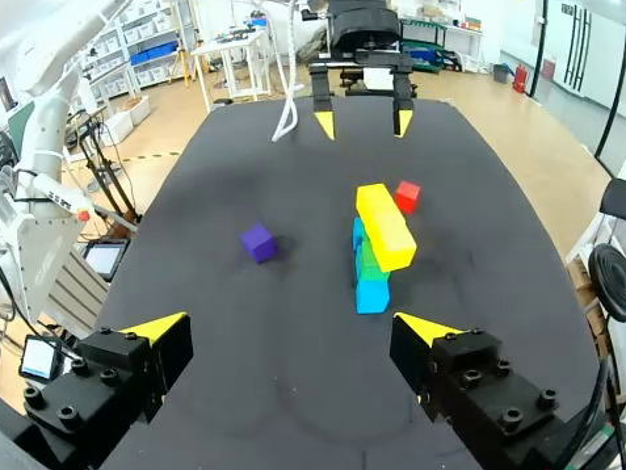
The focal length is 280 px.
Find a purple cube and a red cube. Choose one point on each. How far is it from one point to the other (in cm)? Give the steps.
Purple cube: pixel (259, 242), depth ≈ 32.9 cm
Red cube: pixel (407, 193), depth ≈ 37.2 cm
Difference in the image plane ≈ 21.0 cm
Depth difference = 37.2 - 32.9 = 4.3 cm
Distance = √(difference in the image plane² + depth difference²) = √(21.0² + 4.3²) = 21.4 cm
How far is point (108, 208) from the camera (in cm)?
161.4
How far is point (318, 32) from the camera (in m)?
3.335
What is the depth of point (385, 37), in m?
0.238
